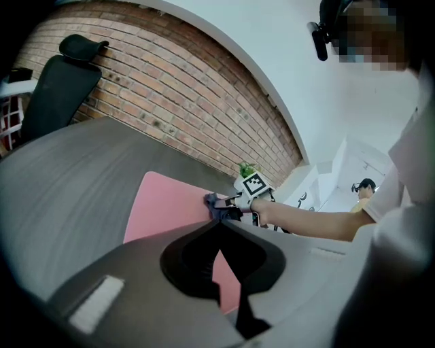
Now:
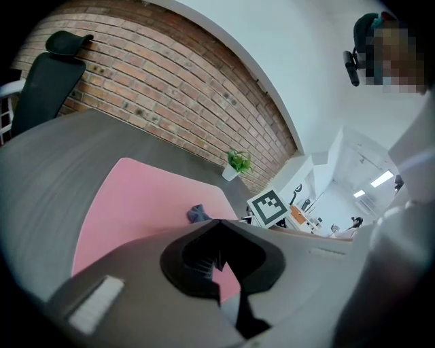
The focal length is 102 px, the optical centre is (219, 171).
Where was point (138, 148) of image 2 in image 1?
[159, 161]
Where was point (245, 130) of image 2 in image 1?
[254, 143]
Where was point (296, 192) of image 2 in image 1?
[300, 200]
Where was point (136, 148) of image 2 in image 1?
[158, 161]
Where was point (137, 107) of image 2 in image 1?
[154, 118]
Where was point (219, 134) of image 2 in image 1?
[231, 147]
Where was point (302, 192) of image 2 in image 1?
[307, 200]
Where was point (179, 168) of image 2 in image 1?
[198, 180]
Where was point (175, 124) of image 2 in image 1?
[190, 137]
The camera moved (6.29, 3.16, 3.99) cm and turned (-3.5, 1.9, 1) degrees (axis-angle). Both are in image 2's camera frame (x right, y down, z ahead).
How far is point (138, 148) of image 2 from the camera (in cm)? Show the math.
Match in image 1: (159, 161)
Lens distortion: too large to triangulate
Estimated depth ≈ 35.1 cm
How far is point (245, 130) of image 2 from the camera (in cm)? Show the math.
Match in image 1: (254, 143)
Lens distortion: small
Corrected for the turn = (254, 143) rotated by (3.5, -1.9, -1) degrees = (250, 136)
Shift in y = 136 - 130 = 6 px, too small to triangulate
Estimated depth ≈ 76.0 cm
